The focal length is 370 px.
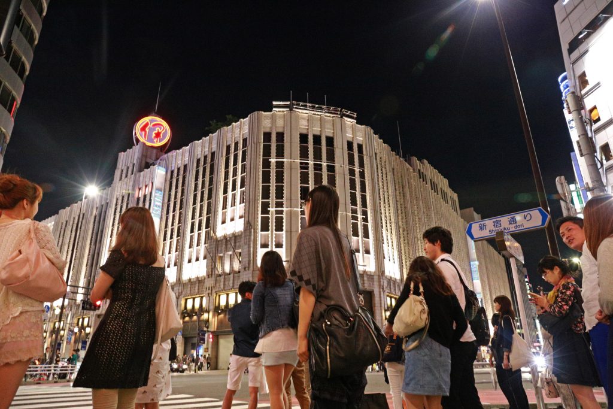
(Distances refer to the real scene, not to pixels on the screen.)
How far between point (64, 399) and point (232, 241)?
27.7 meters

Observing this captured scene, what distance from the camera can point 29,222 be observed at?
2689 mm

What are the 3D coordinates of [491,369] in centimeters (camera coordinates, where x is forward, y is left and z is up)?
(1103, -552, -490)

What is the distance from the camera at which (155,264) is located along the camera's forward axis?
2809 mm

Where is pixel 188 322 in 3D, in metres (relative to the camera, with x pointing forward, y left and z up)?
(38.09, 12.16, -12.13)

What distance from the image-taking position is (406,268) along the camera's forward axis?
41.3 meters

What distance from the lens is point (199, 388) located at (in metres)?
11.8

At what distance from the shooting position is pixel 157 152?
57.3 meters

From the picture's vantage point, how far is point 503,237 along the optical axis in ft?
18.4

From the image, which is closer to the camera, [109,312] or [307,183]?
[109,312]

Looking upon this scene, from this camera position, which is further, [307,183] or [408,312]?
[307,183]

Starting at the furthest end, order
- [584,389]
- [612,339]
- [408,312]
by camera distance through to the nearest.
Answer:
1. [584,389]
2. [408,312]
3. [612,339]

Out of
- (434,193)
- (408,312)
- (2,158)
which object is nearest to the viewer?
(408,312)

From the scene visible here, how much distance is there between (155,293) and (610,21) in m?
31.7

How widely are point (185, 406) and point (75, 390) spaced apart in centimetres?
575

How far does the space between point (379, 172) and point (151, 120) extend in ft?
112

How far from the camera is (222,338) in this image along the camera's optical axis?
117ft

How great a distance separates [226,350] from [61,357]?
101ft

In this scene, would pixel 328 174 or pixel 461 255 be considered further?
pixel 461 255

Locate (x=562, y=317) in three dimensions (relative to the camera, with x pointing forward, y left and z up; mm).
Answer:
(4203, -2904, -1277)

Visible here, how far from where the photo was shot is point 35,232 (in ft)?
8.63

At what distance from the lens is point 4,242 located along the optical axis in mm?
2582

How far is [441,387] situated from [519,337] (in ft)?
9.45
